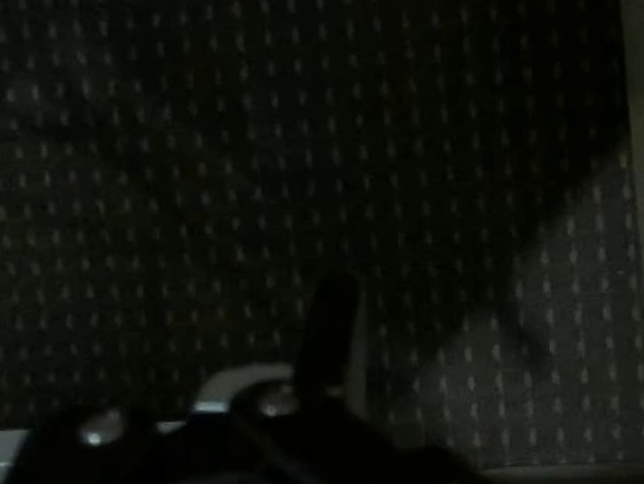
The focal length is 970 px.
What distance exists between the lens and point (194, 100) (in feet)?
2.984

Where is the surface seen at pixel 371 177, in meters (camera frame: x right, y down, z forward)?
(0.045, -0.058, 0.882)

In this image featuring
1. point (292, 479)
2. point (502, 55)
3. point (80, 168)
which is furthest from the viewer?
point (80, 168)

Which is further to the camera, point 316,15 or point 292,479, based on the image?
point 316,15

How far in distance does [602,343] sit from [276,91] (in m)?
0.372

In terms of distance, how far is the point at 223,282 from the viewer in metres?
0.934

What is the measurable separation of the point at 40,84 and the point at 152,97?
4.20 inches

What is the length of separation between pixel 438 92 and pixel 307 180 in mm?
145

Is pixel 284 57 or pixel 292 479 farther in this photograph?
pixel 284 57

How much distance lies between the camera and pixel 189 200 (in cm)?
92.7

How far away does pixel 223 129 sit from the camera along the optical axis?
90.8cm

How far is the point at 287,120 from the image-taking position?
2.926ft

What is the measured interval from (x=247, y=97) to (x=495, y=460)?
1.330 ft

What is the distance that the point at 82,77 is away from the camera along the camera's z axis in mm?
931

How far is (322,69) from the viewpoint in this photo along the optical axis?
34.48 inches

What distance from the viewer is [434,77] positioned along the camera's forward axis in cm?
85.2

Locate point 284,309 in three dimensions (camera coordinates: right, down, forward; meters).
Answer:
(-0.033, 0.062, 0.924)

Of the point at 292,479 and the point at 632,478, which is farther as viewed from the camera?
the point at 632,478

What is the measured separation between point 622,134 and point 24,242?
1.859ft

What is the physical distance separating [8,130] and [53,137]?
4.4cm

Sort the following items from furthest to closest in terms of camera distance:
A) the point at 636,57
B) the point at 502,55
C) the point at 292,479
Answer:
1. the point at 502,55
2. the point at 636,57
3. the point at 292,479

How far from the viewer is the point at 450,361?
0.896 m

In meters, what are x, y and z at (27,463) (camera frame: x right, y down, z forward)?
(-0.030, 0.023, 0.107)
